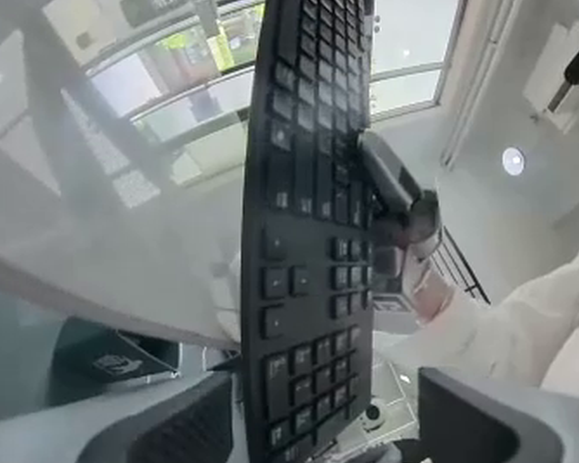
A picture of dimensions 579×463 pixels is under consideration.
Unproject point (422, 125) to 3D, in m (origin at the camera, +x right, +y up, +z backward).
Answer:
(2.654, 2.210, -4.741)

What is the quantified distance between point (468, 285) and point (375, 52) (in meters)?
4.44

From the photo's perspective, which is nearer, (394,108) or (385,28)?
(385,28)

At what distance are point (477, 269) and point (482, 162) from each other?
8.821 ft

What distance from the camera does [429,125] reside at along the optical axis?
4.80 metres

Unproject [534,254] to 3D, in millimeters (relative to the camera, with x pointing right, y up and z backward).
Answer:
(5116, -438, -4094)

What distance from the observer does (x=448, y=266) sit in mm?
4463

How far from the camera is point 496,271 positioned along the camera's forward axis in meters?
4.18

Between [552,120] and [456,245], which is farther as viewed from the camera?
[456,245]

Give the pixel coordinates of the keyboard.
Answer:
(299, 231)

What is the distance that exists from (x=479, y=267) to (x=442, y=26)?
14.707 feet

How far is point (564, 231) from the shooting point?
3754 mm

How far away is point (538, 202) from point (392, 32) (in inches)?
182.82

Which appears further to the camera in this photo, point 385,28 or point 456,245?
point 456,245

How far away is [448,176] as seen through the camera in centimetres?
533.8

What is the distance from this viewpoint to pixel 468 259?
4.39 m

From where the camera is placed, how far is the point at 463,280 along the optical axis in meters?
4.27

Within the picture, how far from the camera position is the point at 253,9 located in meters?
2.65
